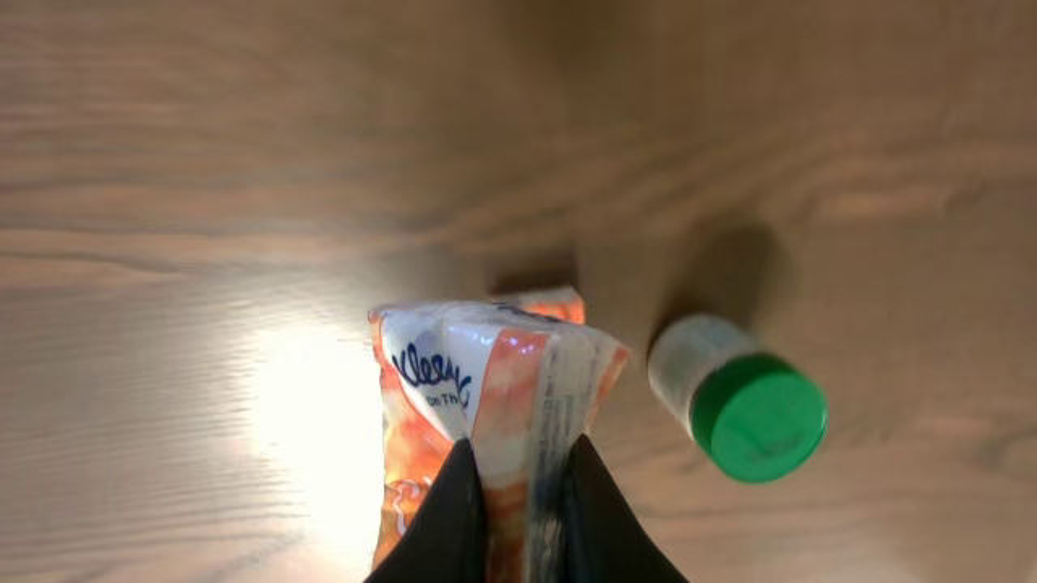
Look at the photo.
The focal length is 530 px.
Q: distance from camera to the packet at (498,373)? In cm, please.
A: Around 8.1 centimeters.
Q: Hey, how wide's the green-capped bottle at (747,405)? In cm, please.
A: Probably around 5.8 centimeters.
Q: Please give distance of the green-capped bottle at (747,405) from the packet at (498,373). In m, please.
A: Just about 0.221 meters.
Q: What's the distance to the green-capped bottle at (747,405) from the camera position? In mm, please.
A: The camera is 261 millimeters from the green-capped bottle at (747,405).
